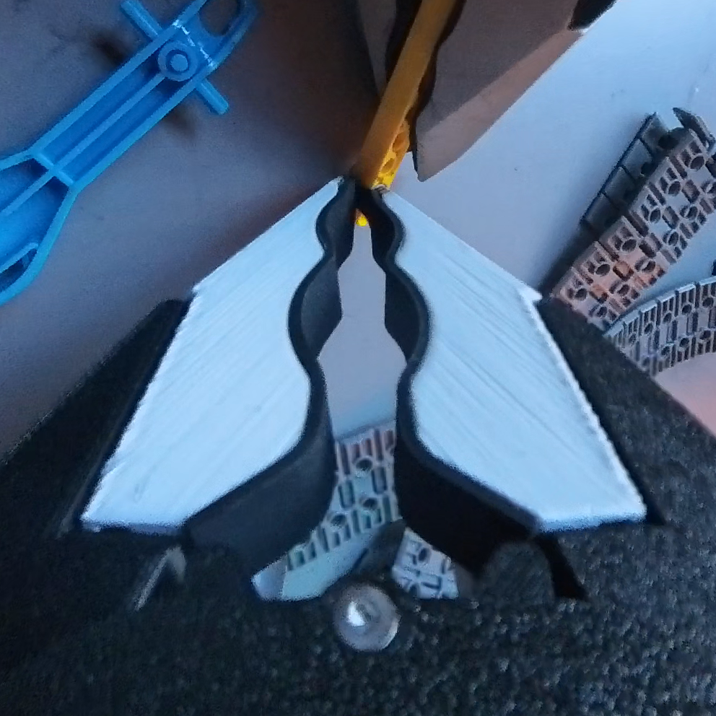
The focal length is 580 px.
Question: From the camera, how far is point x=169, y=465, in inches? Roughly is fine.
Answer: 3 in

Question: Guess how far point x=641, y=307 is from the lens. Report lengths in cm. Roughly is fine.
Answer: 23 cm

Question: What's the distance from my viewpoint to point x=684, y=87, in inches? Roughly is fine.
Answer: 8 in

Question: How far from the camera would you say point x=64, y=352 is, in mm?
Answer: 141 mm

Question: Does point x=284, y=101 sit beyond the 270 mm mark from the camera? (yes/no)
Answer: no

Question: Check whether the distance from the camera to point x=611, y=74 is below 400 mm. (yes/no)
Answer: yes

